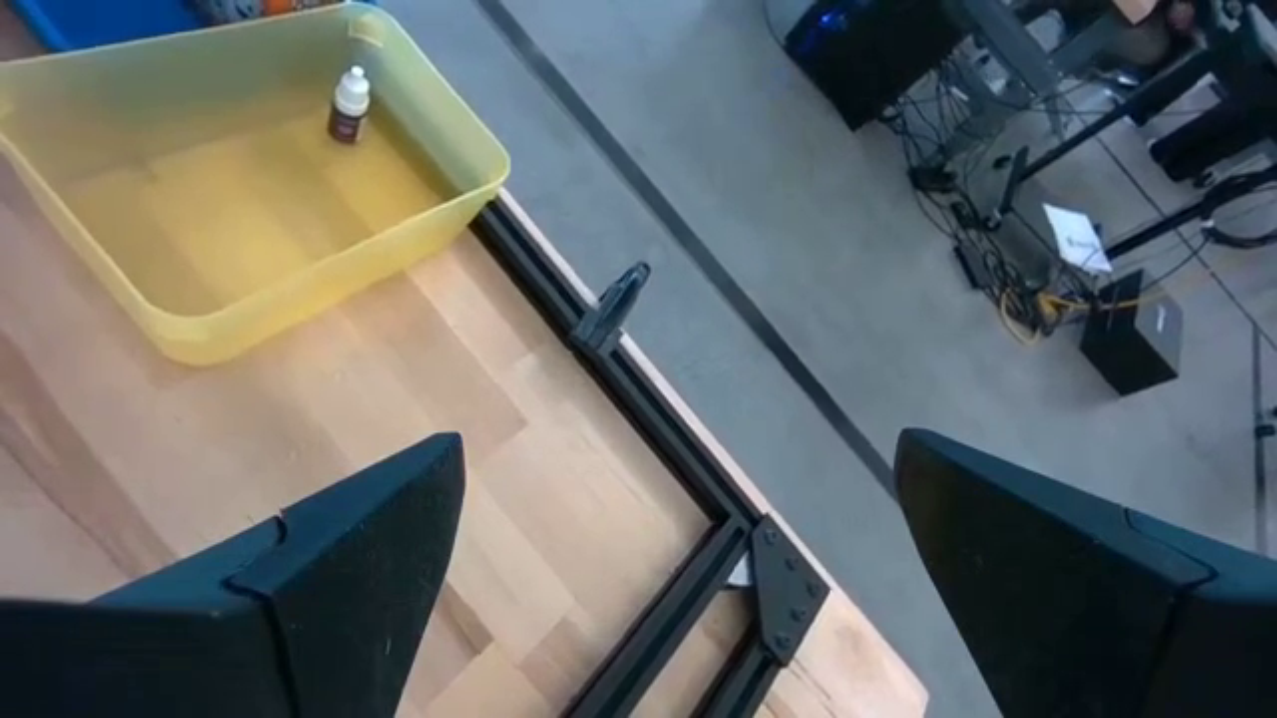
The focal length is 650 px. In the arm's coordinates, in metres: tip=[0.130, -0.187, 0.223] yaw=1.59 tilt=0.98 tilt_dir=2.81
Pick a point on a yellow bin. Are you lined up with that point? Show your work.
Yellow bin: pixel (232, 218)
Where the gripper would land if lowered straight down: (419, 631)
Offset right in the picture ≈ -0.124 m
Offset up in the picture ≈ 0.184 m
Picture right, in the arm's axes = (cos(yaw), sin(yaw)) = (cos(1.59), sin(1.59)) = (-0.019, 1.000)
Picture up, in the arm's axes = (-sin(yaw), cos(yaw)) = (-1.000, -0.019)
Move = offset right × picture right + offset up × picture up = -0.124 × (-0.019, 1.000) + 0.184 × (-1.000, -0.019) = (-0.182, -0.127) m
New position = tip + move = (0.130, -0.187) + (-0.182, -0.127) = (-0.052, -0.314) m
Distance to move = √((-0.182)² + (-0.127)²) = 0.222 m
Lined up (within 0.02 m)? 0.222 ≥ 0.02, so no
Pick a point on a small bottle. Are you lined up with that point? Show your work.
Small bottle: pixel (352, 98)
Where the gripper would land if lowered straight down: (419, 631)
Offset right in the picture ≈ -0.087 m
Offset up in the picture ≈ 0.257 m
Picture right, in the arm's axes = (cos(yaw), sin(yaw)) = (cos(1.59), sin(1.59)) = (-0.019, 1.000)
Picture up, in the arm's axes = (-sin(yaw), cos(yaw)) = (-1.000, -0.019)
Move = offset right × picture right + offset up × picture up = -0.087 × (-0.019, 1.000) + 0.257 × (-1.000, -0.019) = (-0.255, -0.092) m
New position = tip + move = (0.130, -0.187) + (-0.255, -0.092) = (-0.125, -0.279) m
Distance to move = √((-0.255)² + (-0.092)²) = 0.271 m
Lined up (within 0.02 m)? 0.271 ≥ 0.02, so no
